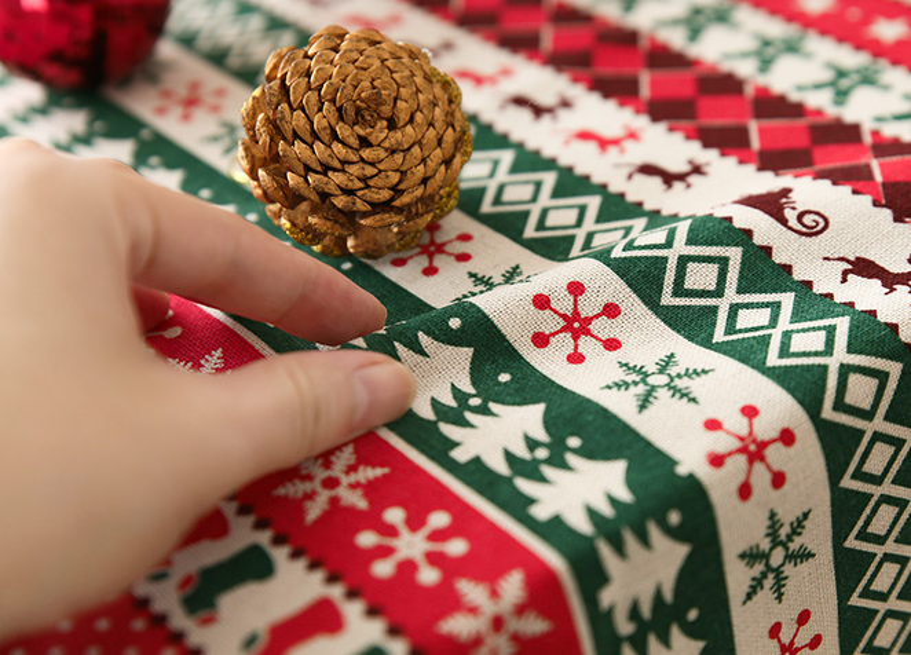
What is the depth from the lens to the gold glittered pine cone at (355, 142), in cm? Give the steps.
Opposite edges: (239, 142), (473, 142)
Real span across the line of sight ≈ 4.9 cm
Span in the image = 473 - 239 = 234 px
Focal length ≈ 1320 px
Depth = focal length · real span / span in the image = 1320 · 4.9 / 234 = 27.6 cm
